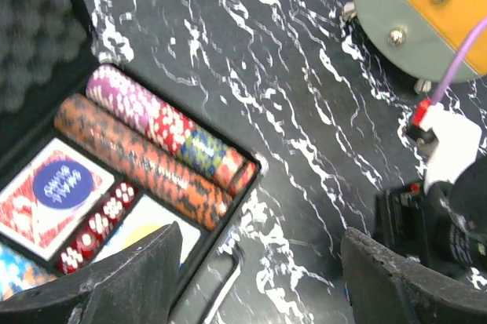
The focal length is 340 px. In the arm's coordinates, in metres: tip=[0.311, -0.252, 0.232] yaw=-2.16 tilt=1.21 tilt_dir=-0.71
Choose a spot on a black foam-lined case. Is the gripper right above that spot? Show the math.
Black foam-lined case: pixel (16, 62)
Where the gripper would land: (197, 267)
Offset right in the image ≈ -0.165 m
Offset up in the image ≈ 0.157 m
Image right, in the arm's axes = (cos(yaw), sin(yaw)) = (cos(-2.16), sin(-2.16)) = (-0.556, -0.831)
Image up, in the arm's axes = (-sin(yaw), cos(yaw)) = (0.831, -0.556)
Move = offset right * image right + offset up * image up = -0.165 * (-0.556, -0.831) + 0.157 * (0.831, -0.556) = (0.222, 0.050) m
Target = tip + move = (0.311, -0.252) + (0.222, 0.050) = (0.533, -0.202) m
Length of the move = sqrt(0.222^2 + 0.050^2) = 0.228 m
Lined up (within 0.02 m)? 0.228 >= 0.02, so no
